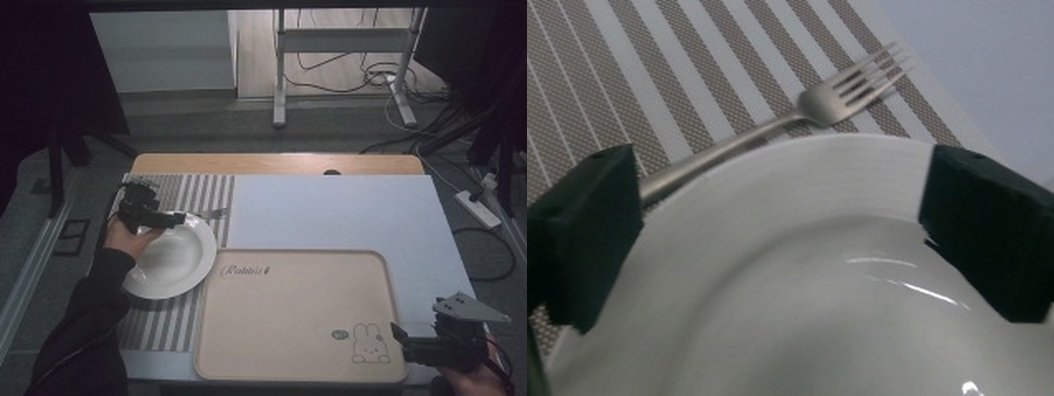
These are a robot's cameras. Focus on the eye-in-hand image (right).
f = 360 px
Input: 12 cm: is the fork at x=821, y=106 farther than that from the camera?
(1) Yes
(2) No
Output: 1
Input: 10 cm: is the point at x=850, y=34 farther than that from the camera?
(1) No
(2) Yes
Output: 2
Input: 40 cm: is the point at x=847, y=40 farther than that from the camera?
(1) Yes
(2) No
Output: 2
